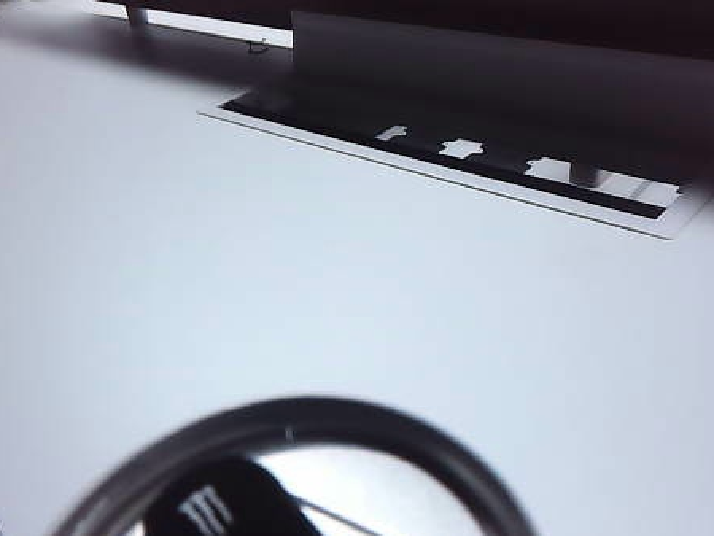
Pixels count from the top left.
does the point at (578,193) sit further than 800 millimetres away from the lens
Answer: no
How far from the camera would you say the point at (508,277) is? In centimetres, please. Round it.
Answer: About 36 centimetres from the camera.
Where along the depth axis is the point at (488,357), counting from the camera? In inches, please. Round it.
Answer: It's 12 inches away.
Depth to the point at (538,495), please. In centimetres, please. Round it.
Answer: Depth: 25 centimetres.
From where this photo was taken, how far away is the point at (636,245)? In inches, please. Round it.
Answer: Somewhere near 15 inches.
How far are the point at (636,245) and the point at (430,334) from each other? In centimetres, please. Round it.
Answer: ~12 centimetres
